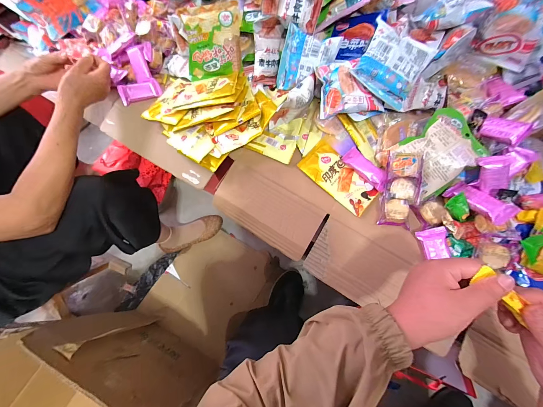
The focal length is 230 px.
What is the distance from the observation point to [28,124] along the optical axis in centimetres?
63.7

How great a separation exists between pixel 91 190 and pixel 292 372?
1.635 feet

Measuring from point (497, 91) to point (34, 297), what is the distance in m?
1.060

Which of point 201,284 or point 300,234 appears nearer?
point 300,234

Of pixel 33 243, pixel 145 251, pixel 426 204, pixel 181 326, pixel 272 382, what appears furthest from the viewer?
pixel 145 251

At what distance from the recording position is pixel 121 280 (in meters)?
0.870

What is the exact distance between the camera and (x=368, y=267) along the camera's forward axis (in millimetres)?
423

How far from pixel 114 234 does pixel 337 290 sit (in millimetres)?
513

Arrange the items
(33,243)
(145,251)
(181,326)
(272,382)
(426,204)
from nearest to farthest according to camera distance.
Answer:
1. (272,382)
2. (426,204)
3. (33,243)
4. (181,326)
5. (145,251)

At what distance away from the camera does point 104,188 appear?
491mm

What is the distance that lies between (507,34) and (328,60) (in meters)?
0.324

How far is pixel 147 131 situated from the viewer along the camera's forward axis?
21.70 inches

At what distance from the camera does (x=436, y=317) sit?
249 millimetres

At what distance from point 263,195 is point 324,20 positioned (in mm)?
389

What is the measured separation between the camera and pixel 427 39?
0.475 meters

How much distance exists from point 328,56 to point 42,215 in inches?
24.08

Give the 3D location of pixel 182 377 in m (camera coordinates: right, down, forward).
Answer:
(-0.217, 0.427, 0.573)

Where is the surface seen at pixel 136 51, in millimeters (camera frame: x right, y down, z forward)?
(-315, -355, 547)

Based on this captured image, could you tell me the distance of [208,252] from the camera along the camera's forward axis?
0.894m

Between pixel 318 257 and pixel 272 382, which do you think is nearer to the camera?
pixel 272 382

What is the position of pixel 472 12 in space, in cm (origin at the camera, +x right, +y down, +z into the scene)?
(36.1, -34.3, 42.1)

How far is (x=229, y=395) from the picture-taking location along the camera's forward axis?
0.261m

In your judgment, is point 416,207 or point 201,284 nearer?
point 416,207
